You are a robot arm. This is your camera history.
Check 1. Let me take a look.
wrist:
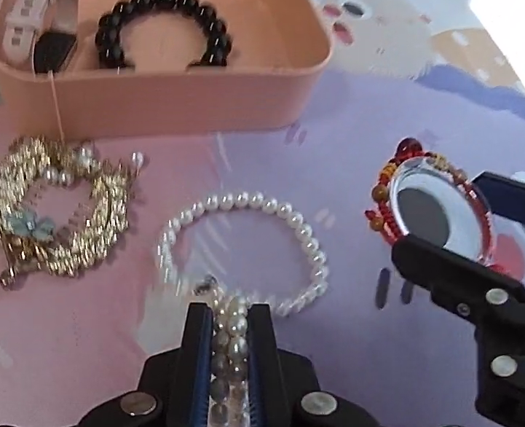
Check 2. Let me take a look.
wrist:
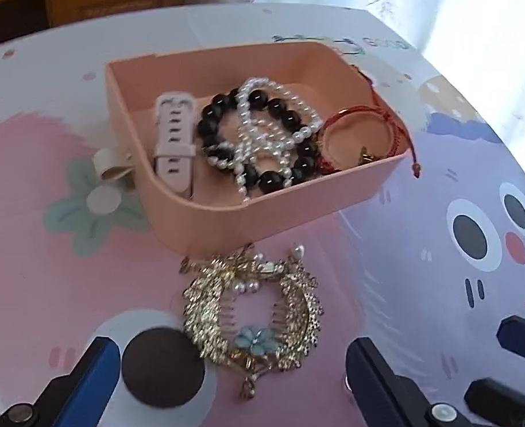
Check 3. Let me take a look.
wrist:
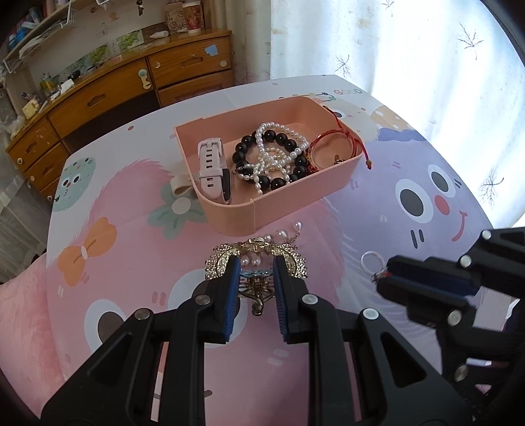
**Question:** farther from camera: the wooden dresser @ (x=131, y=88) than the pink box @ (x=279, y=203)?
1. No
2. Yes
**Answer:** 2. Yes

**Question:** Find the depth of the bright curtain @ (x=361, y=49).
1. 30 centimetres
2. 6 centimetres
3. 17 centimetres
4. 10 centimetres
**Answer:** 1. 30 centimetres

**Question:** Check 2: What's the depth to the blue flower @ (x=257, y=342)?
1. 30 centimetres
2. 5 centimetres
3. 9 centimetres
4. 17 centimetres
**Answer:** 4. 17 centimetres

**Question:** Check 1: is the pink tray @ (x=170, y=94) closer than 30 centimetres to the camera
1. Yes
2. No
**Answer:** 1. Yes

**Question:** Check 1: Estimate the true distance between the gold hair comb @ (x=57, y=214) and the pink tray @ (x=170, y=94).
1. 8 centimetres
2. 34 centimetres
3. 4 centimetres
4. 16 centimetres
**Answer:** 1. 8 centimetres

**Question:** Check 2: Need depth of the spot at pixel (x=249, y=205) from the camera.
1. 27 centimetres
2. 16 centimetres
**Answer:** 2. 16 centimetres

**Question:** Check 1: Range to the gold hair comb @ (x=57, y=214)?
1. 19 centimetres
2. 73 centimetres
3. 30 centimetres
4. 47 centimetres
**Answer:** 1. 19 centimetres

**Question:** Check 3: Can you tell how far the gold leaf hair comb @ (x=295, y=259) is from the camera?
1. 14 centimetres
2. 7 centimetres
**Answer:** 1. 14 centimetres

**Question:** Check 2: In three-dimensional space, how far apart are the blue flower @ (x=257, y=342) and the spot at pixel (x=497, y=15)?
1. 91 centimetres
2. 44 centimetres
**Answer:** 2. 44 centimetres

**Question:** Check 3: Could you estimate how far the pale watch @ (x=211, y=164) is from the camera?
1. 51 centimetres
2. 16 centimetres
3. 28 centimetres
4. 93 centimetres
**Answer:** 2. 16 centimetres

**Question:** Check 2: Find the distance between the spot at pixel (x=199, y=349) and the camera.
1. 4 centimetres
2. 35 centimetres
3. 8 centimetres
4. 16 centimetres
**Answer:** 4. 16 centimetres

